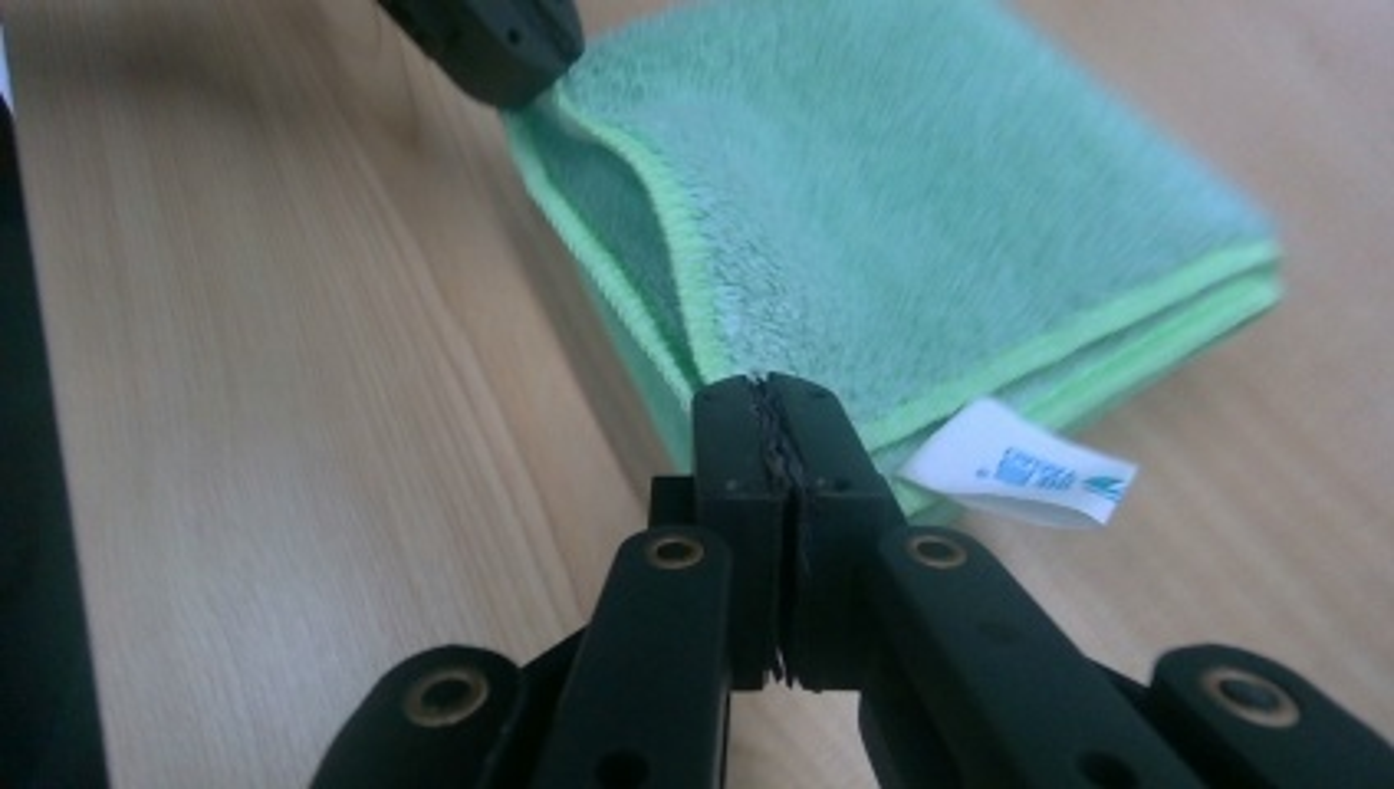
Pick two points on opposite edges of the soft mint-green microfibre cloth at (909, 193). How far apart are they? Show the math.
Actual size ≈ 13.4 cm
Endpoints: (623, 349), (1103, 89)
Size in the image = √((1103 − 623)² + (349 − 89)²) = 546 px
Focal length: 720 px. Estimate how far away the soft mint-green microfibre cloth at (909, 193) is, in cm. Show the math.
Depth = focal length × actual size ÷ size in the image = 720 × 13.4 ÷ 546 = 17.7 cm
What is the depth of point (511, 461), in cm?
15.4
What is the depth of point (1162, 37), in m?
0.205
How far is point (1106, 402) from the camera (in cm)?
15.0
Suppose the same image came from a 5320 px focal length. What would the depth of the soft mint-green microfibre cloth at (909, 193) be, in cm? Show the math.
Depth = focal length × actual size ÷ size in the image = 5320 × 13.4 ÷ 546 = 130.6 cm
